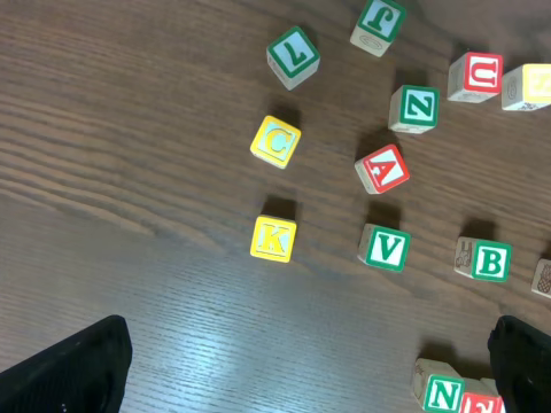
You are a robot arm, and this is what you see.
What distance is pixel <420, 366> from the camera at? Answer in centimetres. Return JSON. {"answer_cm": 30}
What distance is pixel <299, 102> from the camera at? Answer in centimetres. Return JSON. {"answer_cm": 31}
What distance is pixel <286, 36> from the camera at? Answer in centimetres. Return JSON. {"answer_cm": 28}
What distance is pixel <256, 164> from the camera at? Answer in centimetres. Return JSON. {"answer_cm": 31}
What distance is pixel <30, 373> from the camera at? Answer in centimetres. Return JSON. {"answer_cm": 7}
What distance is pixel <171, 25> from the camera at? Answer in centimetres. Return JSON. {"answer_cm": 31}
